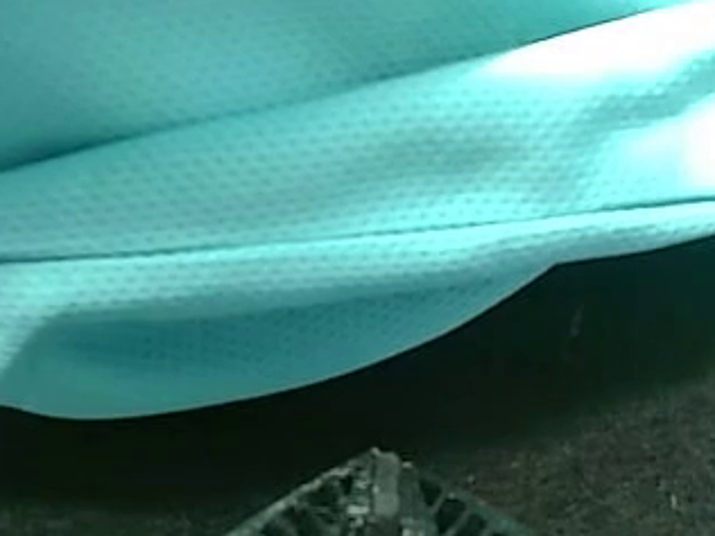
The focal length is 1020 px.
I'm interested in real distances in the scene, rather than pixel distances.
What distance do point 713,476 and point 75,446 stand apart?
8.8 cm

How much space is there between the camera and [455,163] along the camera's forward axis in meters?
0.121

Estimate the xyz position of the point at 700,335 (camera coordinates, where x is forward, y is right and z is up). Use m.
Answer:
(0.142, 0.048, -0.010)

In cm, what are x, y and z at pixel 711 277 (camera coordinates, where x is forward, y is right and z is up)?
(14.3, 5.0, -0.1)

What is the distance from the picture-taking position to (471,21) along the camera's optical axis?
0.398ft

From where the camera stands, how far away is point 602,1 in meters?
0.127

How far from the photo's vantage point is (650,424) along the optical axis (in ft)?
0.458

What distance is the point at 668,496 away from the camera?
137 mm

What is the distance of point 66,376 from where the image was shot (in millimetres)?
128

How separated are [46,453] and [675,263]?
9.2 cm

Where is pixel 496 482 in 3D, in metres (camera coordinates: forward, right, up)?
(0.140, 0.019, -0.030)

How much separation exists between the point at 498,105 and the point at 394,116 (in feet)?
0.040

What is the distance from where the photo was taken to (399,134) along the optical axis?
0.119m

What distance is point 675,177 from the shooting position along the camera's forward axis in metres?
0.129

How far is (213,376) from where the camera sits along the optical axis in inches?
4.87

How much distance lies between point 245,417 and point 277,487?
0.035ft

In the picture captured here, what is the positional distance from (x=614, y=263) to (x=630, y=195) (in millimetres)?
18
